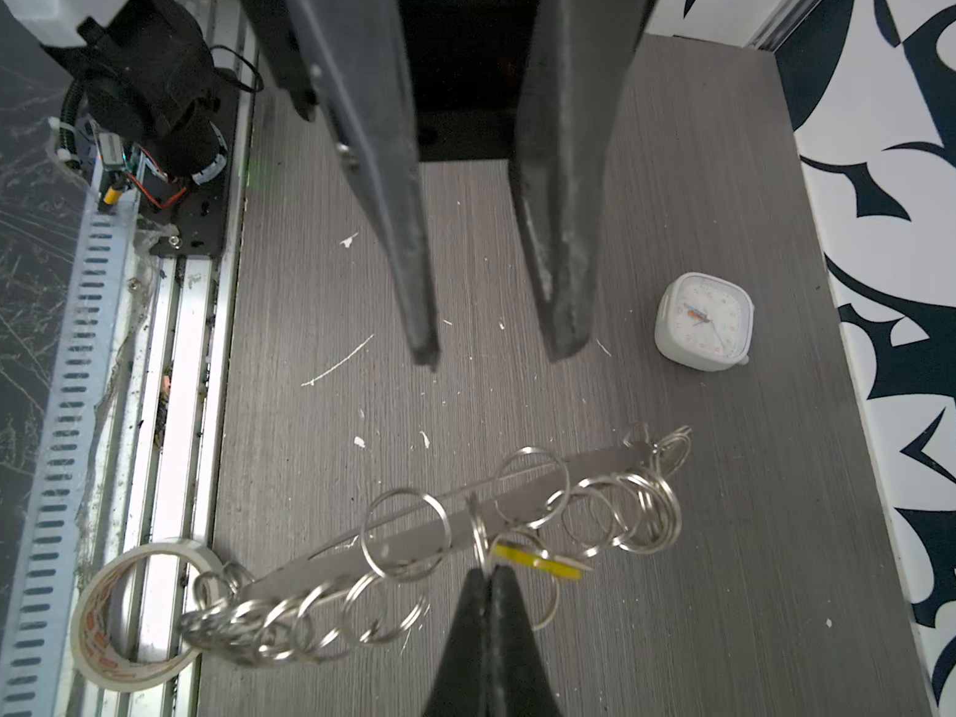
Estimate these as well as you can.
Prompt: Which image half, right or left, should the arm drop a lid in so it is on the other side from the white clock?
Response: left

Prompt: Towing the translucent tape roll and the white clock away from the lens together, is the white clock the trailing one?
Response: no

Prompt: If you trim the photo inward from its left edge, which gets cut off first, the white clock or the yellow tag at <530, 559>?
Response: the yellow tag

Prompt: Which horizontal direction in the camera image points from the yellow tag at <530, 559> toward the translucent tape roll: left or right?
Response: left

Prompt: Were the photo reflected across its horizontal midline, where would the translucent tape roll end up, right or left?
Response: left

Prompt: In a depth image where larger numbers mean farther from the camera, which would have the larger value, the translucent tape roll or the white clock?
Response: the white clock

